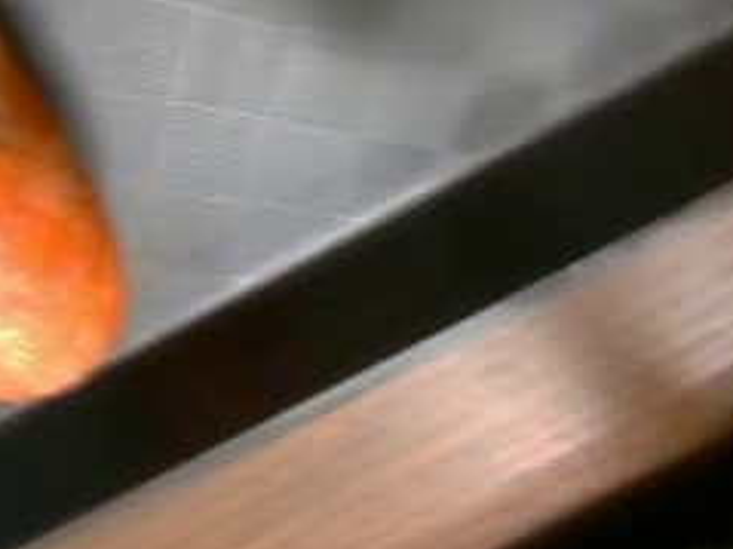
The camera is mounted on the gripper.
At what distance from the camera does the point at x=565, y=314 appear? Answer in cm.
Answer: About 16.8 cm from the camera.
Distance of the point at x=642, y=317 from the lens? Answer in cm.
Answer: Somewhere near 17.3 cm.
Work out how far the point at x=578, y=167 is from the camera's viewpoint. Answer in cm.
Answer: Close to 13.7 cm.
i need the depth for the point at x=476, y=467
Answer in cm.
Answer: It's roughly 18.7 cm from the lens.
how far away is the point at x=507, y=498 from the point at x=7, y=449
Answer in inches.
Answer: Roughly 3.8 in in a straight line.
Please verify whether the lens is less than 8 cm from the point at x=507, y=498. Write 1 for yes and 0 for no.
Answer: 0
